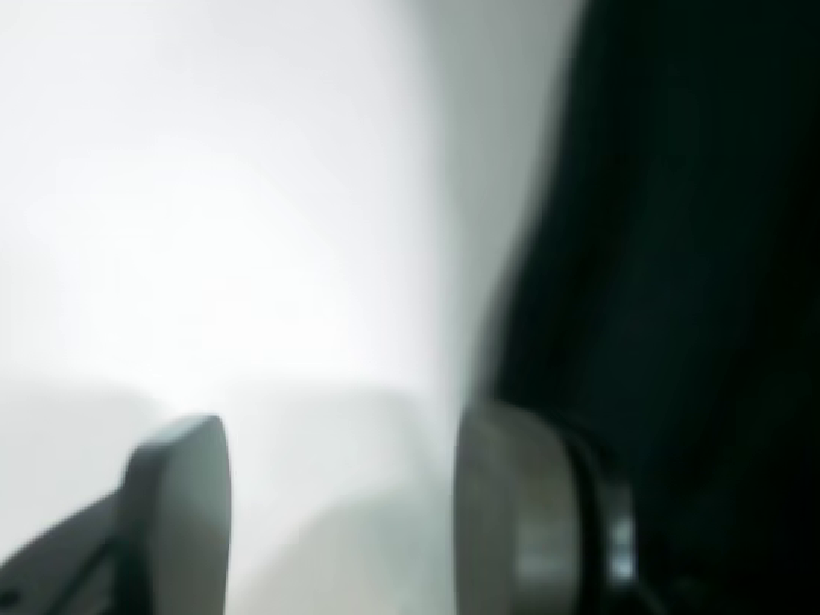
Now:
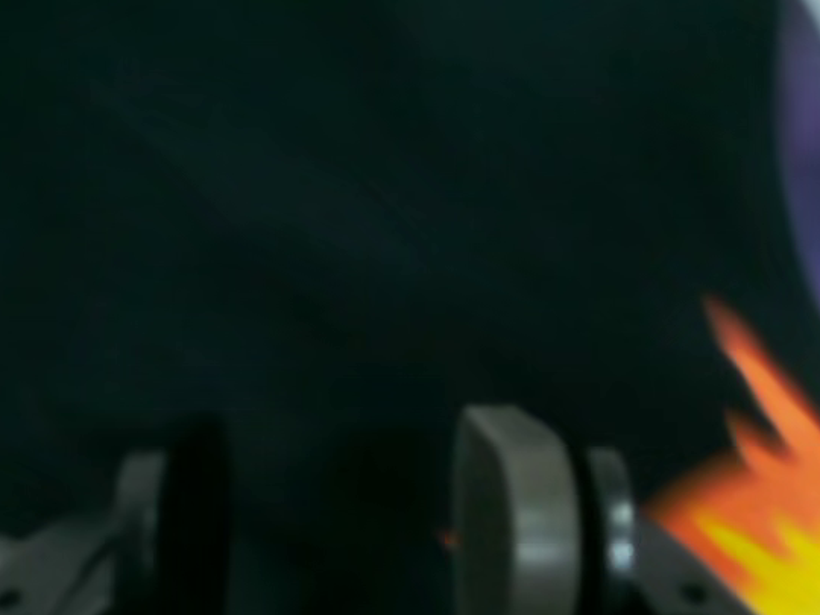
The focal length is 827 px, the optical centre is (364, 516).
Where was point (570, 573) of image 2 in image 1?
on the gripper
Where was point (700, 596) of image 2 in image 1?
on the gripper
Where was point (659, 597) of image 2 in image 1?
on the gripper
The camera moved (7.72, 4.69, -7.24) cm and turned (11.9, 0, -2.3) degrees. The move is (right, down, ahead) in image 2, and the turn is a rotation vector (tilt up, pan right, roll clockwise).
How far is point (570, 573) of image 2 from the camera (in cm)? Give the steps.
Same point in image 1: it moves with the camera, so can't triangulate
Depth by eye ~ 8.6 cm
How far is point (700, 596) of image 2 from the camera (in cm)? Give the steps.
Same point in image 1: it moves with the camera, so can't triangulate
Depth by eye ~ 8.5 cm
